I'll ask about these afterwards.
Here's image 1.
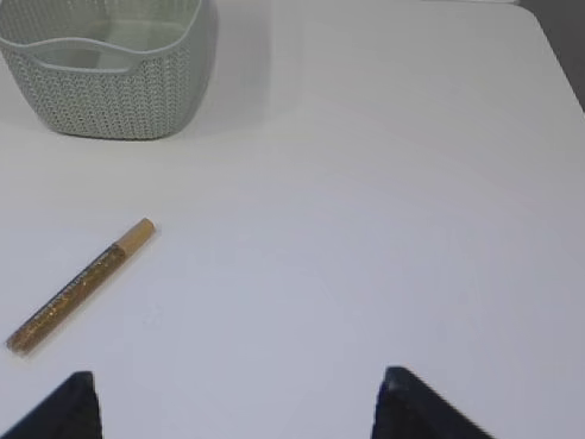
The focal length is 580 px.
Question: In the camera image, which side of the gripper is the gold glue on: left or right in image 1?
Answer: Left

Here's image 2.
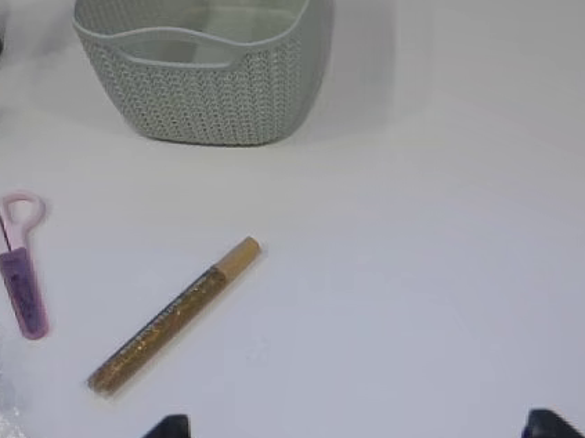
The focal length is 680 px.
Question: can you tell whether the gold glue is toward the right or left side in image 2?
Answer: Left

